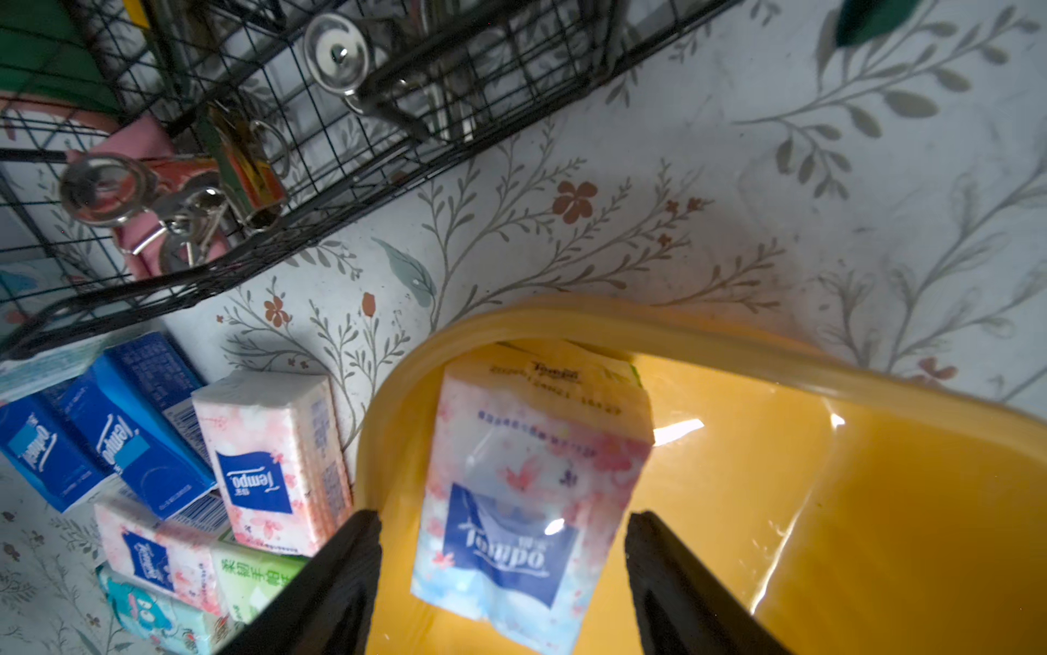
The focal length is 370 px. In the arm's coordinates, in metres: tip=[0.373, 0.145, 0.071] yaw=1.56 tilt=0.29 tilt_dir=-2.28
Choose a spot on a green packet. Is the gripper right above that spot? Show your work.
Green packet: at (256, 574)
Spot straight below the gripper: (509, 529)
Offset right in the image ≈ -0.135 m
Offset up in the image ≈ -0.088 m
Image right, in the arm's axes = (cos(yaw), sin(yaw)) = (cos(1.56), sin(1.56)) = (0.011, 1.000)
Image up, in the arm's axes = (-sin(yaw), cos(yaw)) = (-1.000, 0.011)
Move = offset right × image right + offset up × image up = -0.135 × (0.011, 1.000) + (-0.088) × (-1.000, 0.011) = (0.087, -0.136) m
Goal = tip + move = (0.373, 0.145) + (0.087, -0.136) = (0.460, 0.009) m
Length of the move = √(0.087² + (-0.136)²) = 0.161 m
Lined up (within 0.02 m)? 0.161 ≥ 0.02, so no
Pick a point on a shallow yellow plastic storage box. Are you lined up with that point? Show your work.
Shallow yellow plastic storage box: at (852, 489)
Spot straight below the gripper: (509, 529)
Offset right in the image ≈ 0.110 m
Offset up in the image ≈ -0.012 m (as if seen from straight overhead; perspective puts the point's pixel above the landing spot)
Image right, in the arm's axes = (cos(yaw), sin(yaw)) = (cos(1.56), sin(1.56)) = (0.011, 1.000)
Image up, in the arm's axes = (-sin(yaw), cos(yaw)) = (-1.000, 0.011)
Move = offset right × image right + offset up × image up = 0.110 × (0.011, 1.000) + (-0.012) × (-1.000, 0.011) = (0.013, 0.110) m
Goal = tip + move = (0.373, 0.145) + (0.013, 0.110) = (0.386, 0.255) m
Length of the move = √(0.013² + 0.110²) = 0.111 m
Lined up (within 0.02 m)? 0.111 ≥ 0.02, so no
